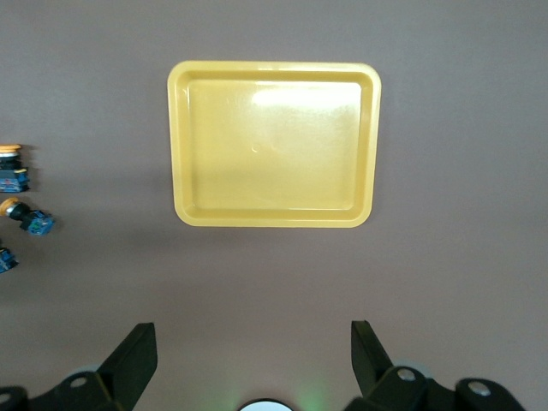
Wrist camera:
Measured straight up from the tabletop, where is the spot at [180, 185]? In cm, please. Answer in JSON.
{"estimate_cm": 2.6}
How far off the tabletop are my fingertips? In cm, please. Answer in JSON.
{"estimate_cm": 42.4}
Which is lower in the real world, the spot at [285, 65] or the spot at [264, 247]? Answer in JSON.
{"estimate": "spot at [264, 247]"}
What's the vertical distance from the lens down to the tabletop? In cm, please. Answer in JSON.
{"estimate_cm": 56.9}
